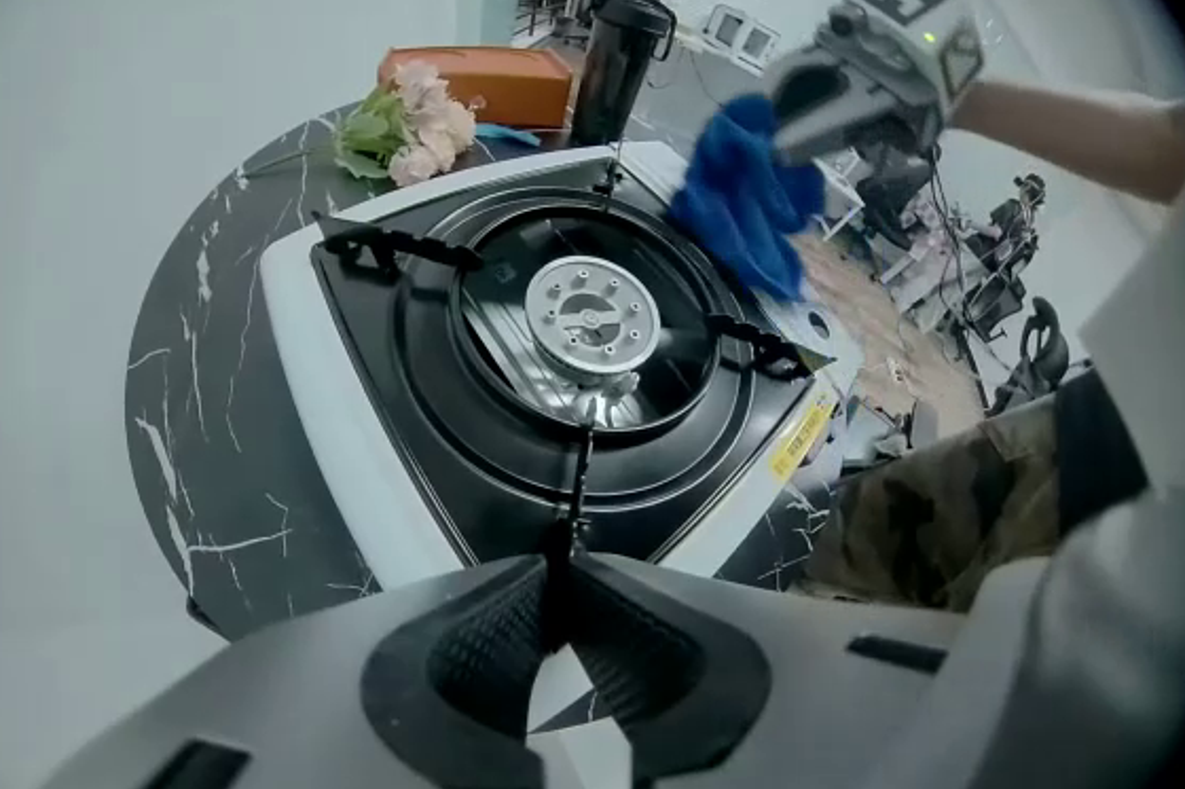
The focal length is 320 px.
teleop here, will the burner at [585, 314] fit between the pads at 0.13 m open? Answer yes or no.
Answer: Yes.
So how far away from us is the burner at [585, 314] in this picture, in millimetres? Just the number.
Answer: 152
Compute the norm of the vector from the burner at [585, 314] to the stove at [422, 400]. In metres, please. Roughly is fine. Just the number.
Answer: 0.08
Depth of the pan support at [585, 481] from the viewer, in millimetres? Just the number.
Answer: 131
